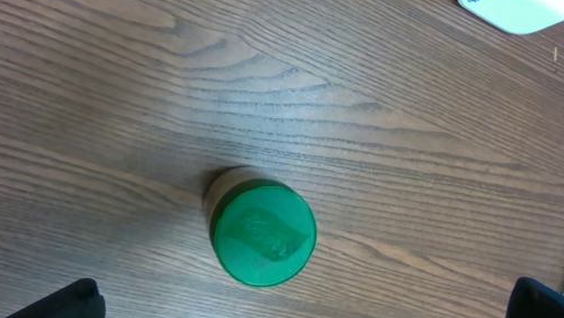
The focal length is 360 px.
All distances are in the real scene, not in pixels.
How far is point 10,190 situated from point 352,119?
27.2 cm

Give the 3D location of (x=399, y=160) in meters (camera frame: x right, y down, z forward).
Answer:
(0.110, 0.001, 0.339)

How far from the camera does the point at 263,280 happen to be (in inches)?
8.84

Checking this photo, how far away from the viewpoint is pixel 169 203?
287 millimetres

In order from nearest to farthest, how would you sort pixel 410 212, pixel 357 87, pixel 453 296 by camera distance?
pixel 357 87
pixel 410 212
pixel 453 296

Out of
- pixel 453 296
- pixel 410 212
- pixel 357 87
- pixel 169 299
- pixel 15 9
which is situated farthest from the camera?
pixel 453 296

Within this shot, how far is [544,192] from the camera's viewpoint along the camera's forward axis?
393mm

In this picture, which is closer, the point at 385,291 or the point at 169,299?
the point at 169,299

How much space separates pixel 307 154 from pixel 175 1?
0.157 m

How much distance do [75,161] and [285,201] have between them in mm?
163

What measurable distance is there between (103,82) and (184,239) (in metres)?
0.135

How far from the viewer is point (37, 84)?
25.4cm

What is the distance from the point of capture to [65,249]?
0.269 metres

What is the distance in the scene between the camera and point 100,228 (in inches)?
10.80

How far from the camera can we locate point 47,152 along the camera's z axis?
260 millimetres

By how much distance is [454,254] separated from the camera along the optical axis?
368mm

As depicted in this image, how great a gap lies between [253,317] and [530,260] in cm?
31.4

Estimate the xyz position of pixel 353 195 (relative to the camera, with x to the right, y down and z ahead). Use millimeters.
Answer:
(65, 34, 330)

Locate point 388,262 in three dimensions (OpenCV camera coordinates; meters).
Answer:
(0.103, 0.101, 0.347)

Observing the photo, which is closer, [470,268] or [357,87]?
[357,87]

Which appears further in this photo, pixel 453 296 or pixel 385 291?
pixel 453 296

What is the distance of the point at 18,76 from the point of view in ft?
0.823
